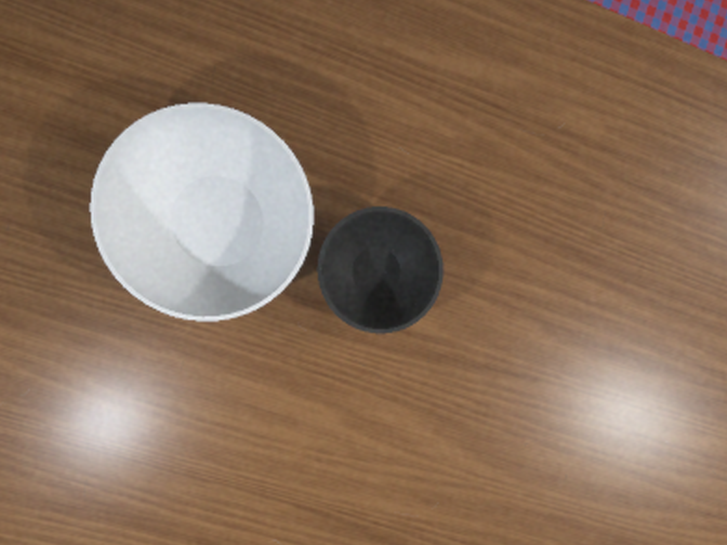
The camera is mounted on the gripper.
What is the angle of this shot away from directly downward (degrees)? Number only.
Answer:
4
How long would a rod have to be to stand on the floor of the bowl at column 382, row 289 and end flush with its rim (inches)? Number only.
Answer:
1.8
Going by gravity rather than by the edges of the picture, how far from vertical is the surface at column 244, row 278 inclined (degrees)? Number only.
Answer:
56
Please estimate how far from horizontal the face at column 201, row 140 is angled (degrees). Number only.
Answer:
44
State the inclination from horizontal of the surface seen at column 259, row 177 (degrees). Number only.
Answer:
33
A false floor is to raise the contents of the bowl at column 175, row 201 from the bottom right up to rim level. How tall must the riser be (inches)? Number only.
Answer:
2.3
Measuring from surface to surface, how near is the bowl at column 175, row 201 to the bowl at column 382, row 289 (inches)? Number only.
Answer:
0.4
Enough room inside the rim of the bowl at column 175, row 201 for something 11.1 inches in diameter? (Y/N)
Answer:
N
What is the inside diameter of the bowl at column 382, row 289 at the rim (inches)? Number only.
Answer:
4.0
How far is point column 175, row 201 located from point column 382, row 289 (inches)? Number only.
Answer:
7.9
